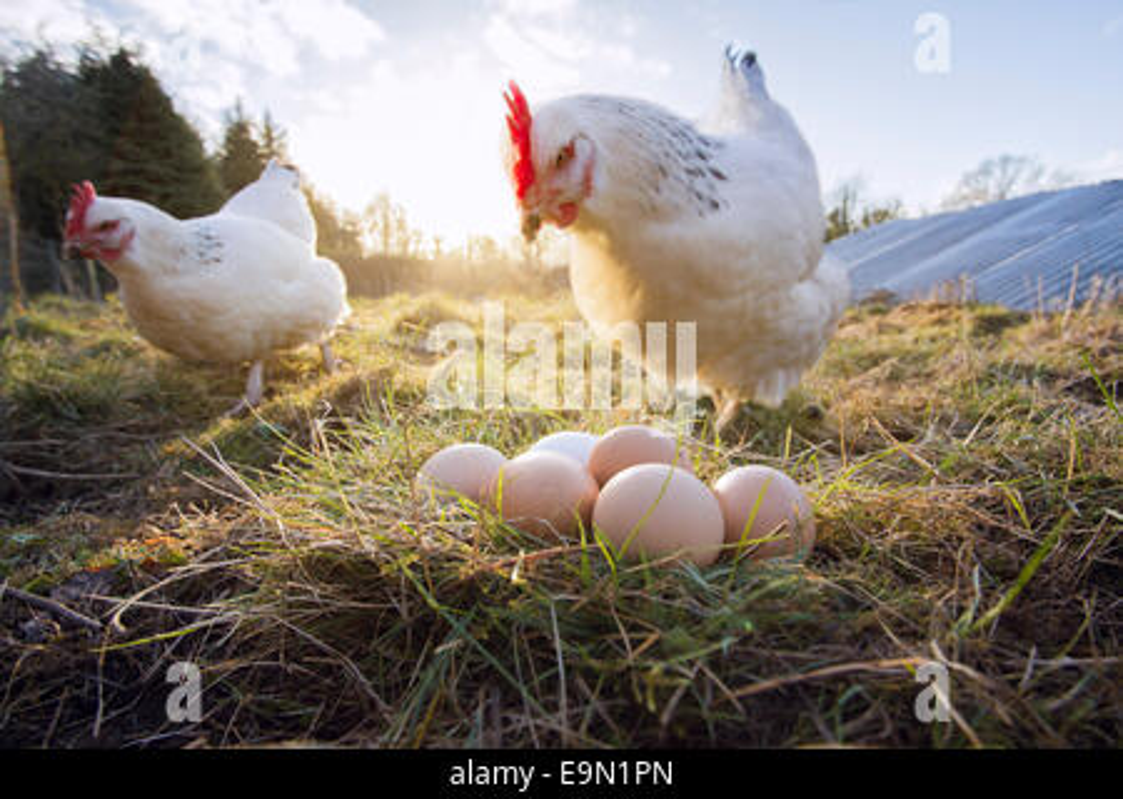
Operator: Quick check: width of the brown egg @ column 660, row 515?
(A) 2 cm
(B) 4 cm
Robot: B
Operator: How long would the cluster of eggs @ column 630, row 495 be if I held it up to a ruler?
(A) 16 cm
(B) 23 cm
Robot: A
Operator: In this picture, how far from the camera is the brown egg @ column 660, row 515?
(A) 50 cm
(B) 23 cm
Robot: B
